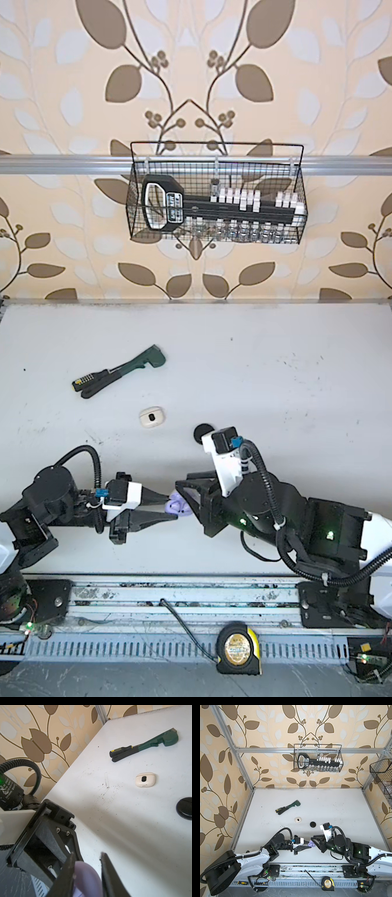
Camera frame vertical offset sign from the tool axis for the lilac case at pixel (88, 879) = Down
